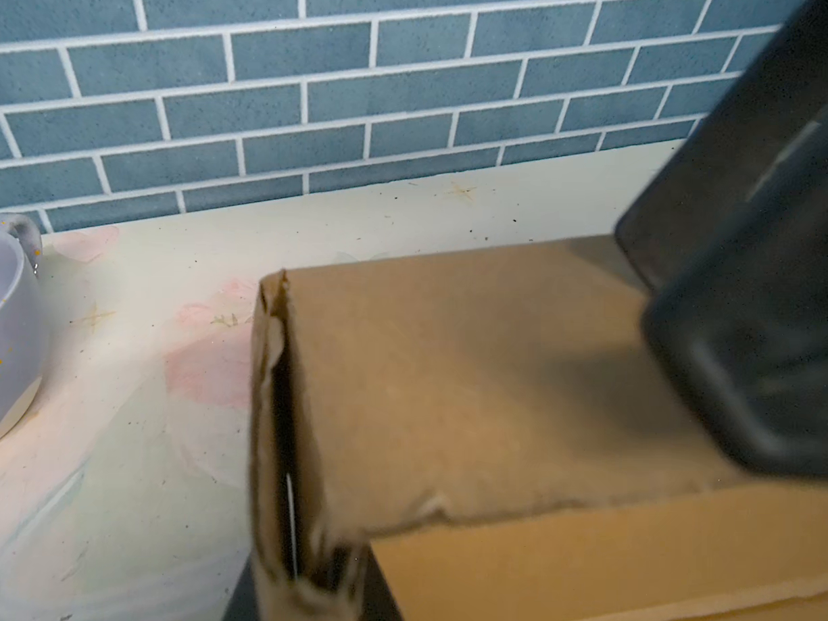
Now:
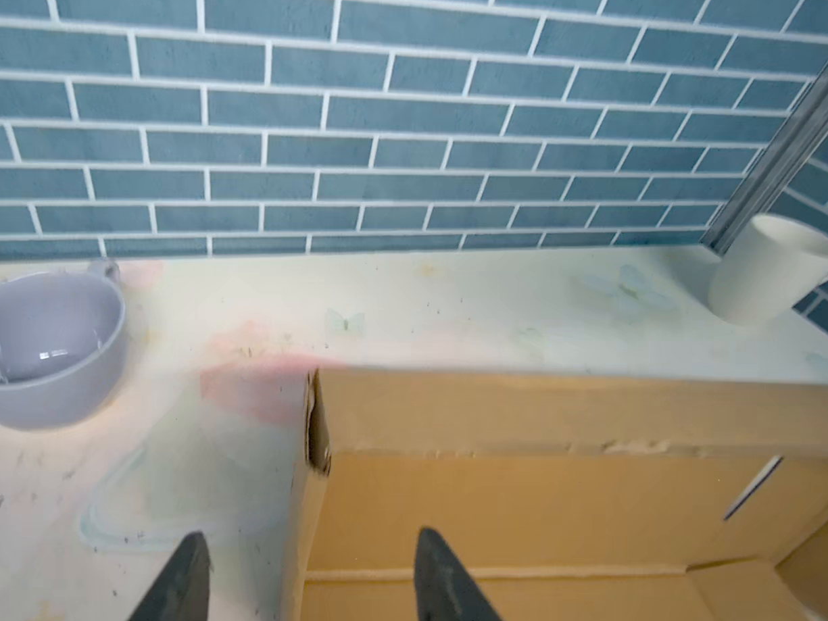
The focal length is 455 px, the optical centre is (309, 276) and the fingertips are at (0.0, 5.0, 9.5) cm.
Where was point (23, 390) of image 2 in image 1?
out of view
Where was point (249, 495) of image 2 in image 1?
[238, 532]
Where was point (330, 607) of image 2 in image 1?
out of view
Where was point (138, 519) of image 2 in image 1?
[64, 592]
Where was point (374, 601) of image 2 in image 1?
out of view
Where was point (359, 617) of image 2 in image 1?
out of view
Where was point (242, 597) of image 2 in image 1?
out of view
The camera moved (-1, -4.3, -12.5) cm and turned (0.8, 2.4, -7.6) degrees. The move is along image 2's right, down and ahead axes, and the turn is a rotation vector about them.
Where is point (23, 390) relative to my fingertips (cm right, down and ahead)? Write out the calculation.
In image 1: out of view, so can't triangulate
Depth by eye: about 29.2 cm
Right of the camera: about -18.3 cm
Down from the camera: about 6.8 cm
From the fingertips = (right, down, depth) - fingertips = (-18.3, 6.8, 29.2) - (0.0, 5.0, 9.5) = (-18.3, 1.8, 19.7) cm
Would closing now pinch that exact spot? no
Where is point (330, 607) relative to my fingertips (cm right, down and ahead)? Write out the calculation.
In image 1: out of view, so can't triangulate
Depth by eye: about 26.8 cm
Right of the camera: about 1.2 cm
Down from the camera: about 18.2 cm
From the fingertips = (right, down, depth) - fingertips = (1.2, 18.2, 26.8) - (0.0, 5.0, 9.5) = (1.2, 13.2, 17.3) cm
Would closing now pinch that exact spot? no
